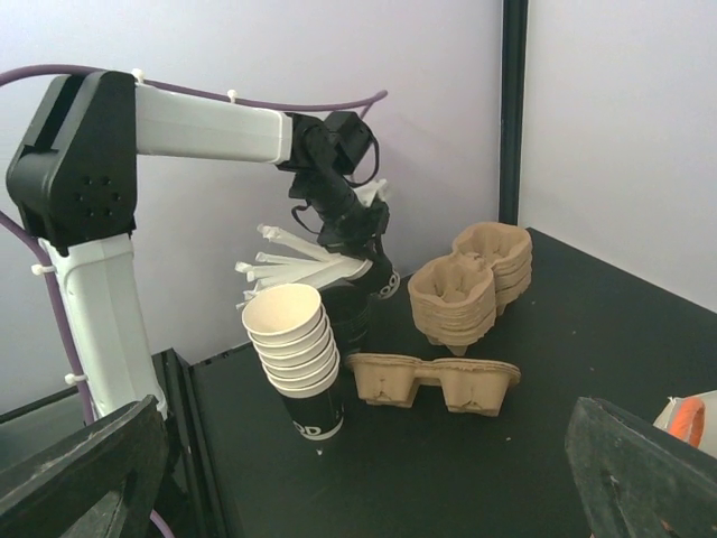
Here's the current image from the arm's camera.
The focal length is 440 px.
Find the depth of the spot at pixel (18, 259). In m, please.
0.599 m
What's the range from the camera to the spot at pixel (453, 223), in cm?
92.1 cm
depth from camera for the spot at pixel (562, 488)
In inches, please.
18.1 in
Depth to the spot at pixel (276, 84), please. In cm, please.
64.6 cm
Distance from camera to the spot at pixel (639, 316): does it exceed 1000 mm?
no
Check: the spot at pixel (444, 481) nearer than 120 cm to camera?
yes
